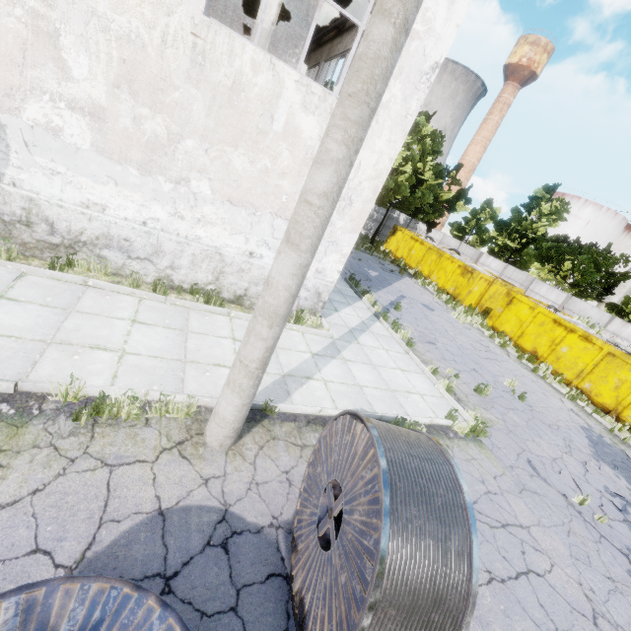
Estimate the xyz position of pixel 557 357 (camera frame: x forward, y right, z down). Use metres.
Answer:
(15.98, 12.26, 2.12)

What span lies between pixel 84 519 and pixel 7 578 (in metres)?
0.62

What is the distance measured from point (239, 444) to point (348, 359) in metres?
4.35

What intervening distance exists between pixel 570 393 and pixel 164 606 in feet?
54.7

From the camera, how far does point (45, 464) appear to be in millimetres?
3496

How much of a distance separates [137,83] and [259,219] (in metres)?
3.26

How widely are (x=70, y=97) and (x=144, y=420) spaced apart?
5757mm

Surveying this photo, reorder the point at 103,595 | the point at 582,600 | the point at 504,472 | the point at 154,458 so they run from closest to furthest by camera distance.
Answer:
1. the point at 103,595
2. the point at 154,458
3. the point at 582,600
4. the point at 504,472

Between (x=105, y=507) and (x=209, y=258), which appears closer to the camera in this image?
(x=105, y=507)

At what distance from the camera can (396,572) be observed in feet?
7.58

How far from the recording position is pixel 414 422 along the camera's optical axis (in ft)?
21.6

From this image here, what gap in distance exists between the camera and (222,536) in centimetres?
360

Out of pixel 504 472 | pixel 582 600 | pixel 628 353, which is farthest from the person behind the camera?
pixel 628 353

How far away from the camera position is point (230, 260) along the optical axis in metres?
7.89

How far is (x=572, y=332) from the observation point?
15.6 m

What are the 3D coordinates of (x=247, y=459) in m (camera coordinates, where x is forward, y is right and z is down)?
(4.60, -0.98, 2.10)

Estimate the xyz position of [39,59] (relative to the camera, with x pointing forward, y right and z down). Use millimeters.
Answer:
(5219, -4558, -4232)

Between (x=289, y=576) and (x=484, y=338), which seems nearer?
(x=289, y=576)

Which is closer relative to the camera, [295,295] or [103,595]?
[103,595]

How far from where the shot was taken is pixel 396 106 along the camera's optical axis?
7172mm

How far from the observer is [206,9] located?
5590 mm

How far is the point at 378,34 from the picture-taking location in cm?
265

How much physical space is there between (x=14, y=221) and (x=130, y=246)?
6.61 feet
